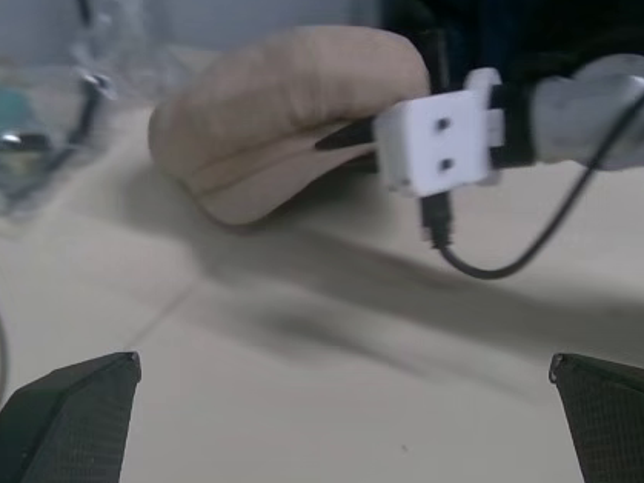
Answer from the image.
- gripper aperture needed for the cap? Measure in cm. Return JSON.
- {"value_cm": 10.5}
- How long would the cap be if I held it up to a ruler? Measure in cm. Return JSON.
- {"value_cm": 19.5}
